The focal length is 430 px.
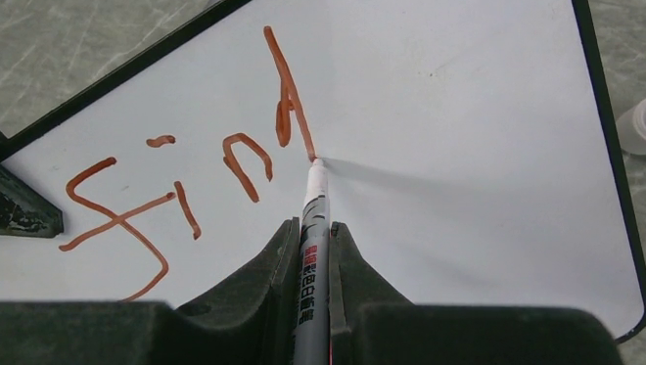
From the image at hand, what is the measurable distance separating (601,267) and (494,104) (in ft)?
0.415

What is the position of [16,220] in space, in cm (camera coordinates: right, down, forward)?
(-13.2, 1.6, 18.5)

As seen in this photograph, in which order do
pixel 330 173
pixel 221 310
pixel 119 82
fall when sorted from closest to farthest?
pixel 221 310, pixel 119 82, pixel 330 173

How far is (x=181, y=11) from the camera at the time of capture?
1.404ft

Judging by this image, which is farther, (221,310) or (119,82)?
(119,82)

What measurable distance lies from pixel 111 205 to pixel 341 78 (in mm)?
118

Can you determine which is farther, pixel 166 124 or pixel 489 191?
pixel 489 191

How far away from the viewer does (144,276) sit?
0.215m

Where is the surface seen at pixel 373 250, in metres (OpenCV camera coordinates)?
(0.026, 0.034, 0.216)

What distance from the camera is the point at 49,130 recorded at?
176 millimetres

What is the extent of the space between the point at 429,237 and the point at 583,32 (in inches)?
4.41

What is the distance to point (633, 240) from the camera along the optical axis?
8.79 inches

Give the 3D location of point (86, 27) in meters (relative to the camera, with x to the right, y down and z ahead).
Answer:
(-0.255, -0.167, 0.458)

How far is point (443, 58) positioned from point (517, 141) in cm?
5.4

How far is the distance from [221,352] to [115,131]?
15.6 centimetres

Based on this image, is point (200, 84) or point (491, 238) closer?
point (200, 84)

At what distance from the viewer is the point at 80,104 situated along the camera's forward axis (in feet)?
0.563

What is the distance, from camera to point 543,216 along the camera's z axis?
212mm

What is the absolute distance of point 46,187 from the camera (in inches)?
7.37

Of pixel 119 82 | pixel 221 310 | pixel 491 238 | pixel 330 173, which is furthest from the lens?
pixel 491 238

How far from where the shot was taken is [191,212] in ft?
0.653

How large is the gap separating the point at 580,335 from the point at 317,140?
0.513 ft

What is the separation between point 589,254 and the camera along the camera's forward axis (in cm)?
22.8
